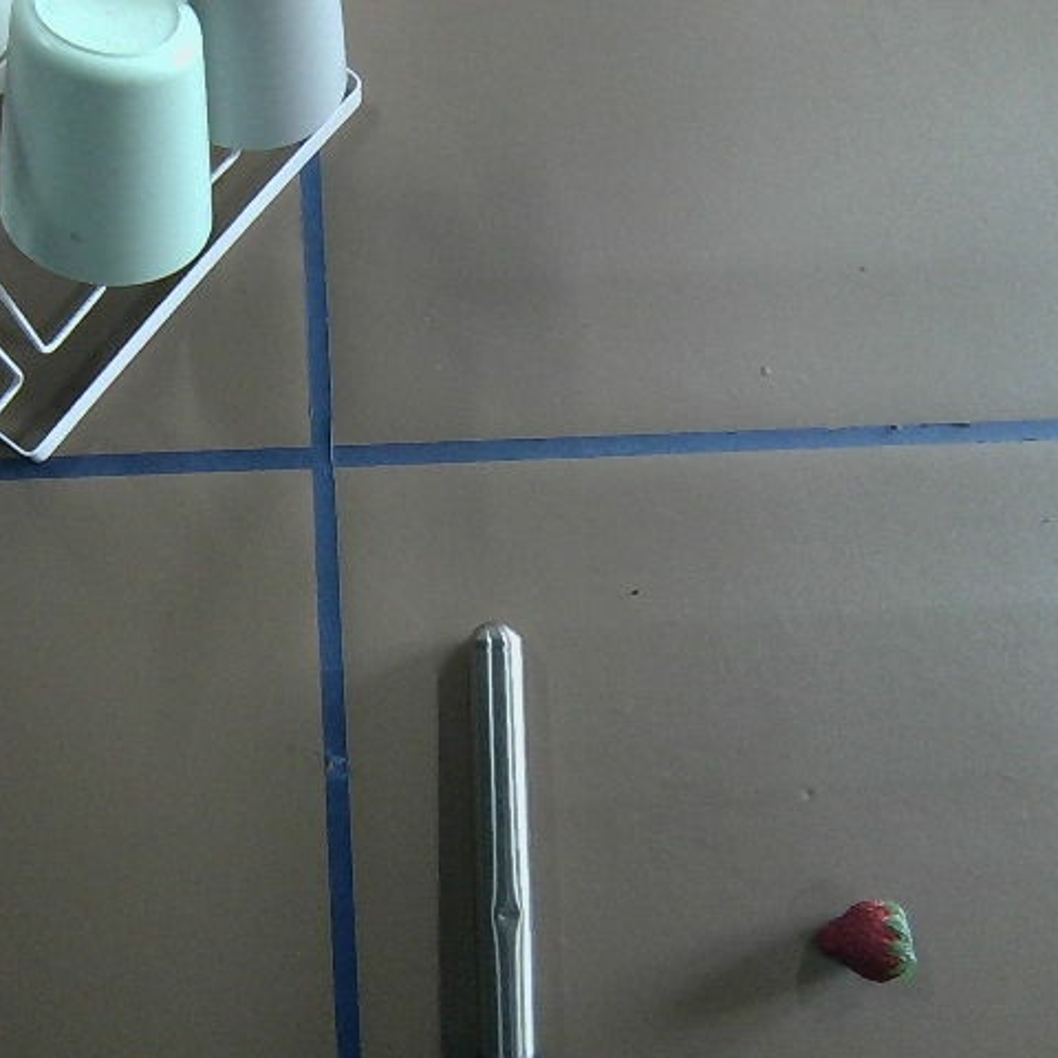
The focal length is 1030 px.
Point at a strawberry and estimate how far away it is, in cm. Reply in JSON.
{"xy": [873, 942], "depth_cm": 41.5}
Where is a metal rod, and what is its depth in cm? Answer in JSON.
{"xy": [497, 677], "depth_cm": 43.0}
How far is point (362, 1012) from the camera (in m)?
0.421
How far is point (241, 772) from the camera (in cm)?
43.2
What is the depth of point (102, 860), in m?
0.422
